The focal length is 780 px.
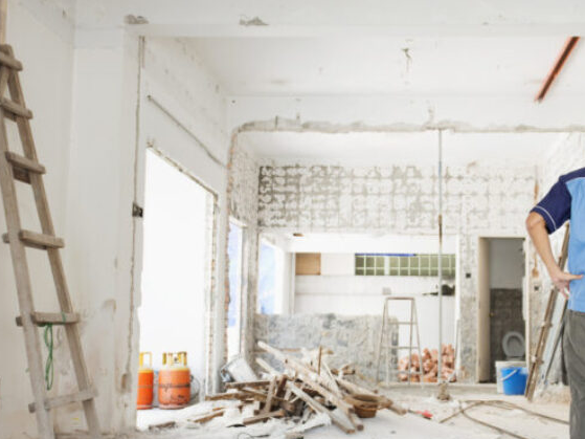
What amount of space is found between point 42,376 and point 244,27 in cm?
282

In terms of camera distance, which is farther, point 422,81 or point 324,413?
point 422,81

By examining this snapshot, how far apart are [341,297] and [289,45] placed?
12.4 m

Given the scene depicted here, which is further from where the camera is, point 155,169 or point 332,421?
point 155,169

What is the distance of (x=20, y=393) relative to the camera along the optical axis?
4.81m

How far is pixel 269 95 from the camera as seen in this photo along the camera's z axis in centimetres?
895

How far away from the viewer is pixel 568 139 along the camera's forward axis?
29.8 ft

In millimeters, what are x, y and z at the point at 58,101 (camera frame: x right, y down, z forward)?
(-1517, -775, 5370)

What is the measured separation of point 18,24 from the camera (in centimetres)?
488

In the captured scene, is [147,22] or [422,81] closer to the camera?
[147,22]

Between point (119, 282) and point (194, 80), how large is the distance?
275cm

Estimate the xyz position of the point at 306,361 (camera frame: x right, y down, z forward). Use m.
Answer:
(0.14, 1.34, 7.35)

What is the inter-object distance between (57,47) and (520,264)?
1271 cm

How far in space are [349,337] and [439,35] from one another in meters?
6.28

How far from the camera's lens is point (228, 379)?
352 inches

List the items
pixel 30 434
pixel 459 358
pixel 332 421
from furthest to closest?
pixel 459 358 > pixel 332 421 > pixel 30 434

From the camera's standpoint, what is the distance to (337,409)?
19.2 ft

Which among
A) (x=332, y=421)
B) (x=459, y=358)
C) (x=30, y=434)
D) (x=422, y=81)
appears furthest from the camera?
(x=459, y=358)

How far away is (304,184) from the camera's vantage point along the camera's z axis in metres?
11.9

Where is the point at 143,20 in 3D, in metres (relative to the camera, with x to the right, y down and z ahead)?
(-1.01, -1.38, 5.61)

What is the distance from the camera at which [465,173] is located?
11.6 m

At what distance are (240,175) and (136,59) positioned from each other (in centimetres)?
474

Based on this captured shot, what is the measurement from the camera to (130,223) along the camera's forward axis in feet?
18.5
